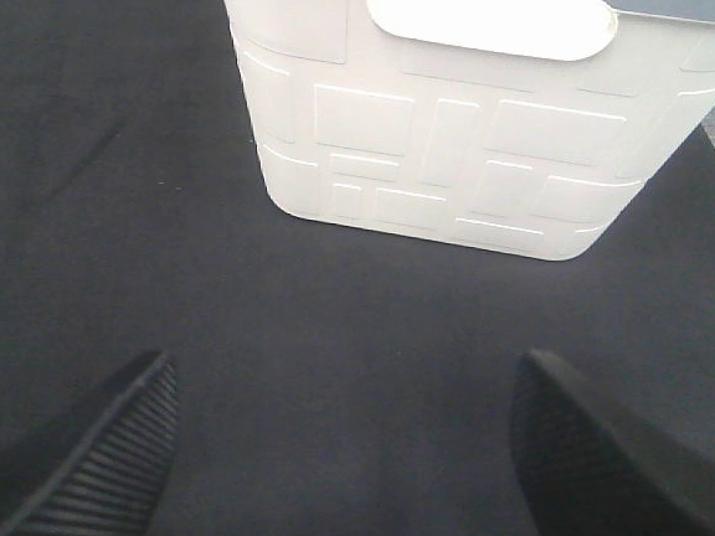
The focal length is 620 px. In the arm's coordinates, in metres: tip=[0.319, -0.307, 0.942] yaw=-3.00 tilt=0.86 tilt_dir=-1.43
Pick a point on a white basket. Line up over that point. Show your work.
White basket: at (443, 156)
Where the gripper would land: (333, 504)
Error right in the image ≈ 0.053 m
Error up in the image ≈ 0.154 m
Image right, in the arm's axes = (cos(yaw), sin(yaw)) = (cos(-3.00), sin(-3.00)) = (-0.990, -0.141)
Image up, in the arm's axes = (-sin(yaw), cos(yaw)) = (0.141, -0.990)
Move = error right * image right + error up * image up = 0.053 * (-0.990, -0.141) + 0.154 * (0.141, -0.990) = (-0.031, -0.160) m
Goal = tip + move = (0.319, -0.307) + (-0.031, -0.160) = (0.288, -0.467) m
Distance to move = sqrt((-0.031)^2 + (-0.160)^2) = 0.163 m
Lined up before the move (within 0.02 m)? 0.163 >= 0.02, so no
